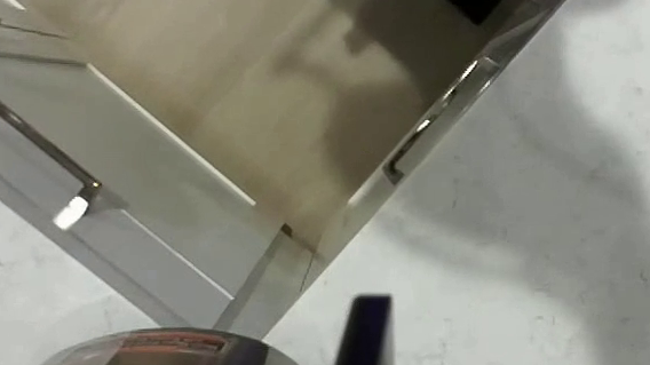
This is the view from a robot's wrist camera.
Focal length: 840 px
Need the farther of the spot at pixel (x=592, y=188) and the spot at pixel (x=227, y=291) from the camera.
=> the spot at pixel (x=227, y=291)
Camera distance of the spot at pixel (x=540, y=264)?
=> approximately 24.3 in
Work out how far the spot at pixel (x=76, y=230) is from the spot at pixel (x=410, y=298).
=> approximately 10.4 in
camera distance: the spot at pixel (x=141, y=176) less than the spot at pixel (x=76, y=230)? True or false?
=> false
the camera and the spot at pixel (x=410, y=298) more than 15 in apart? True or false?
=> true
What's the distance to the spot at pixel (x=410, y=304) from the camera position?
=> approximately 24.6 in
